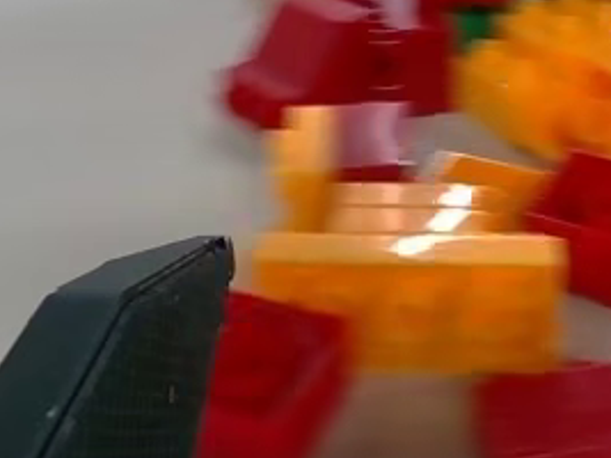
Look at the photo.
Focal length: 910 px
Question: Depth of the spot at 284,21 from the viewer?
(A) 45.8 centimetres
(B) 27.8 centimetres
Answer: (B)

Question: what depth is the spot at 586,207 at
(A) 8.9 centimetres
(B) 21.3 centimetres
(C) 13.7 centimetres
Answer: (B)

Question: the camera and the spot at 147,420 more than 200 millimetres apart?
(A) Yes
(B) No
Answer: (B)

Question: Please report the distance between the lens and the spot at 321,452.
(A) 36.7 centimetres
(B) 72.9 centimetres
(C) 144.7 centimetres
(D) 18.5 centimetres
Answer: (D)

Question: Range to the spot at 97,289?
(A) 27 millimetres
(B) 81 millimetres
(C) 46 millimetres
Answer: (B)

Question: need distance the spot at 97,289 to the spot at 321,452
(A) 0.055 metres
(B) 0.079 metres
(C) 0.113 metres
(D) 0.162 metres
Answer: (C)

